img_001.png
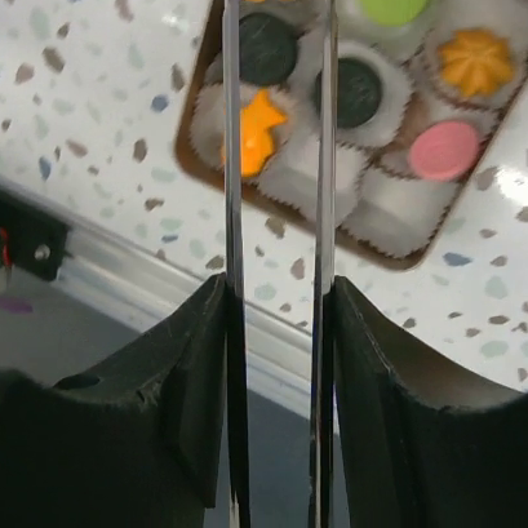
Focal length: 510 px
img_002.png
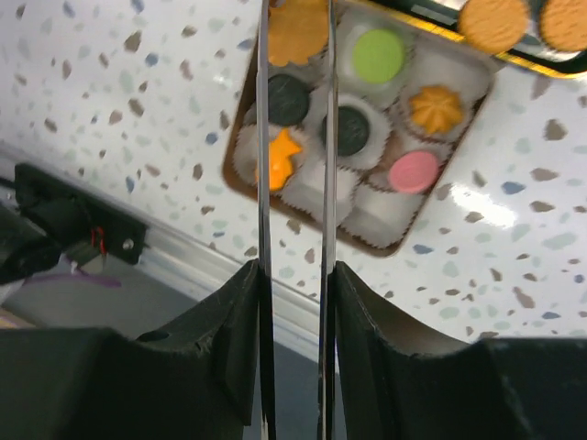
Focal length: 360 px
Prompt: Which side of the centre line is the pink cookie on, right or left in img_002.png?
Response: right

